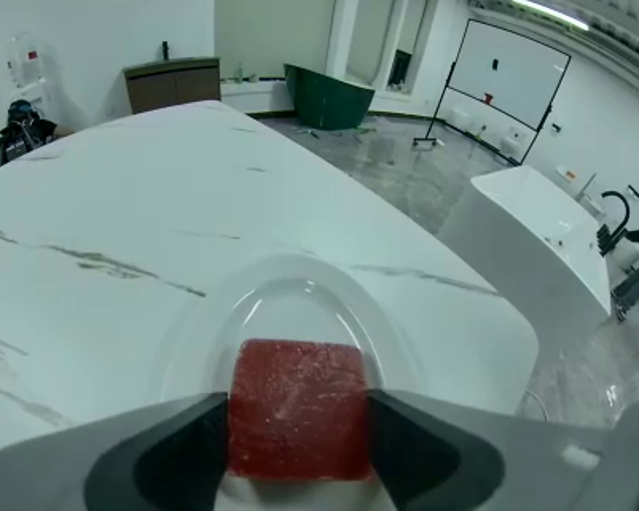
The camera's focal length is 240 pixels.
Depth-wise, of the point at (x=297, y=174) and the point at (x=110, y=328), the nearer is the point at (x=110, y=328).
Of the point at (x=290, y=230) and the point at (x=230, y=153), the camera is closer to the point at (x=290, y=230).
The z-distance from the camera to the point at (x=458, y=150) is 338.8 centimeters.
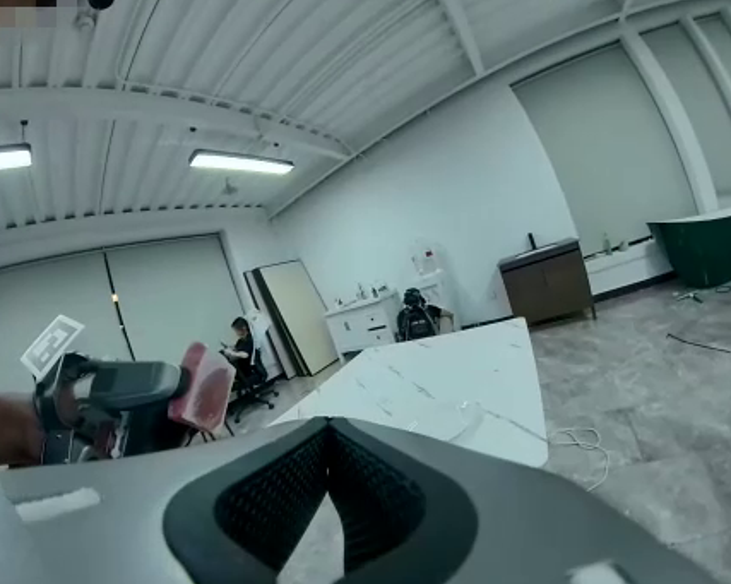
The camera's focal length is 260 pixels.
Depth-wise, of the point at (x=134, y=442) and the point at (x=415, y=264), the nearer is the point at (x=134, y=442).
Of the point at (x=475, y=187) and the point at (x=430, y=391), the camera is closer to the point at (x=430, y=391).
The z-distance from the camera to the point at (x=464, y=148) is 273.8 centimeters.
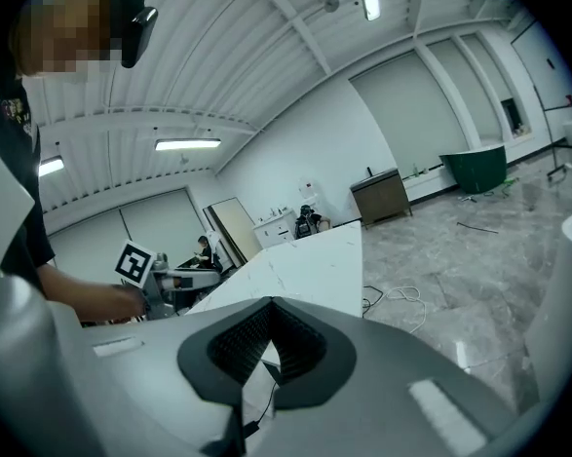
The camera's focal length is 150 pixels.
Depth-wise, of the point at (x=203, y=153) and the point at (x=381, y=287), the nearer is the point at (x=381, y=287).
Of the point at (x=189, y=195) and the point at (x=286, y=138), the camera is closer to the point at (x=286, y=138).
The z-distance from the camera to the point at (x=222, y=171) is 401.8 centimeters.
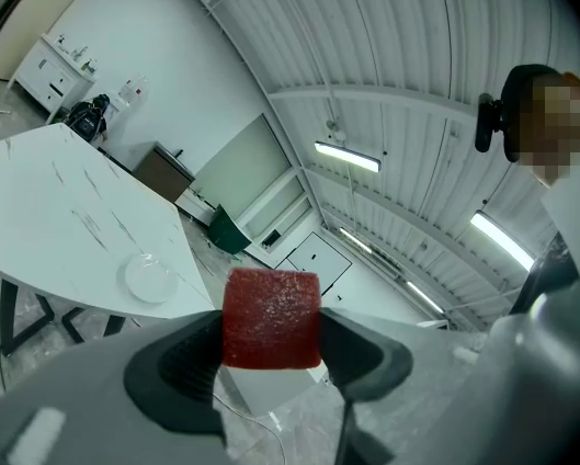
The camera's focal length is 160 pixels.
Depth-wise, of the point at (x=370, y=194) and the point at (x=404, y=117), the nearer is the point at (x=404, y=117).
Of the point at (x=239, y=152) and the point at (x=408, y=274), the camera is closer to the point at (x=239, y=152).
The z-distance from the camera to the point at (x=231, y=228) is 308.3 centimeters.
